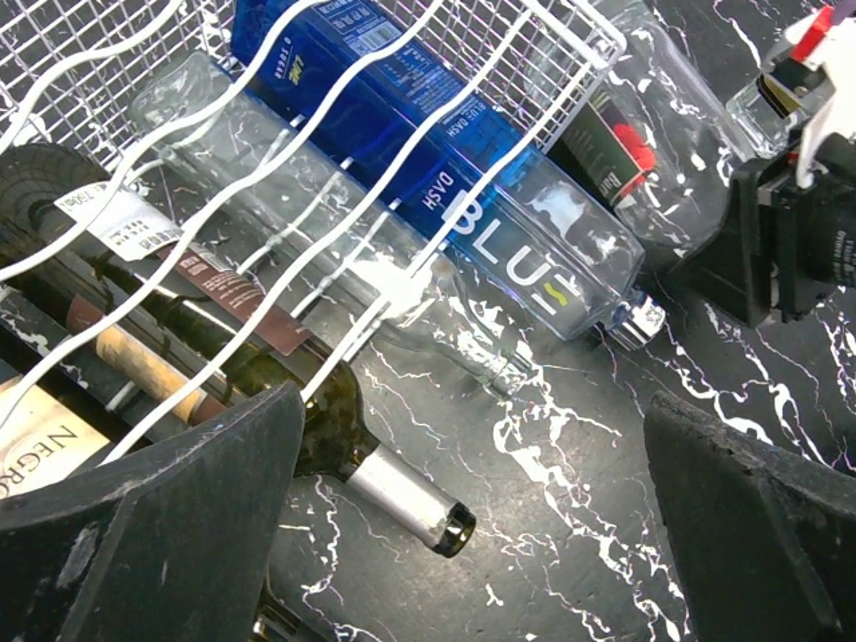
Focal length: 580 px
(1) If the image were flipped so that left becomes right, which side of the blue bottle located at (537, 234) would the dark wine bottle located at (56, 438) be on, right or left?
Solution: right
(2) Would shifting the gripper slightly rightward, as seen by the camera, bring it nearer to the dark wine bottle located at (56, 438)?
Solution: no
